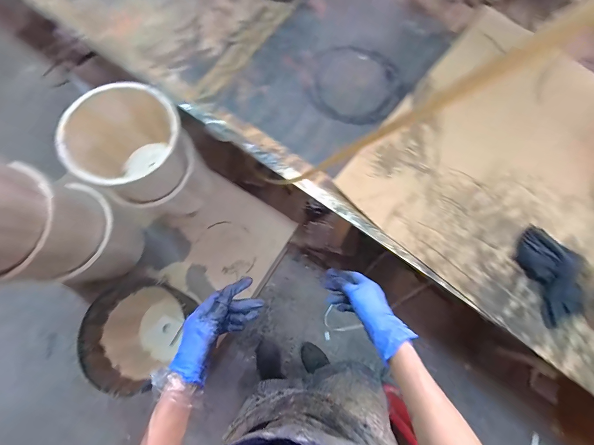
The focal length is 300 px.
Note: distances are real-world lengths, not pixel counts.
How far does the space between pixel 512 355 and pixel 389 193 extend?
110.7 cm

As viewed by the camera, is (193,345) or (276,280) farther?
(276,280)

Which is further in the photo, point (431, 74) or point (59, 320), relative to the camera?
point (59, 320)

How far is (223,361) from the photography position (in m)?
1.16

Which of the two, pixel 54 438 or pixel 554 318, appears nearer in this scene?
pixel 554 318

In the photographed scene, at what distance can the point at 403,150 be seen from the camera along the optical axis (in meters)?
0.58

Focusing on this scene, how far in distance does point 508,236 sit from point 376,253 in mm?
716

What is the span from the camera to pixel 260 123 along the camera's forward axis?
1.971 ft

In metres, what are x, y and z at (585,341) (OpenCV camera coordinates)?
(0.474, 0.194, 0.496)

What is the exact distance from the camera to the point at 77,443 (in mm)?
1100

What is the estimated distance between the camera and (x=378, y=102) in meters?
0.60

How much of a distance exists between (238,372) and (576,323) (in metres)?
1.02

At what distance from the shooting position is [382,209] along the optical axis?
0.55 meters

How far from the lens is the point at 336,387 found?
65.4 cm

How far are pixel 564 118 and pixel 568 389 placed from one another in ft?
3.32

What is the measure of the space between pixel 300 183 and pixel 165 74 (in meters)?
0.38

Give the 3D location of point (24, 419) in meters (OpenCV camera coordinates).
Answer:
(-0.965, 0.695, 1.096)

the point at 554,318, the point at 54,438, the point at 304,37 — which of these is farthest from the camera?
the point at 54,438

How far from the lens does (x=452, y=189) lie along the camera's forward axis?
56.4 centimetres

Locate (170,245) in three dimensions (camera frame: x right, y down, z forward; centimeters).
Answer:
(-36.6, 6.7, 87.7)

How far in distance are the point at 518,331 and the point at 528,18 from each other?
67.2cm

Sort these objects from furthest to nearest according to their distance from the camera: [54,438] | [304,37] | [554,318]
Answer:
[54,438] → [304,37] → [554,318]

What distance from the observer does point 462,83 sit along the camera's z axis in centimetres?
60.9
